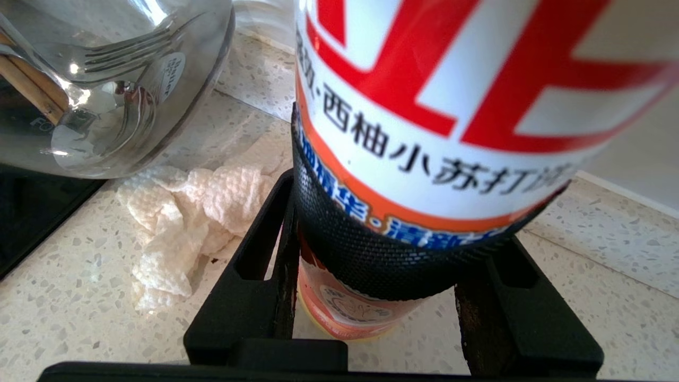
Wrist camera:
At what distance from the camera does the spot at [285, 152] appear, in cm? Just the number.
20.5
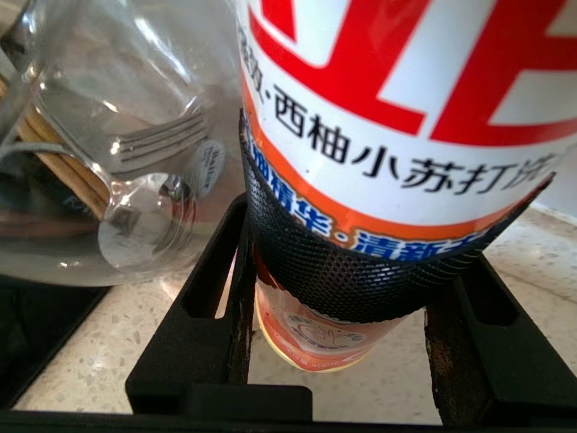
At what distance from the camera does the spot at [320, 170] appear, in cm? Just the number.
6.0
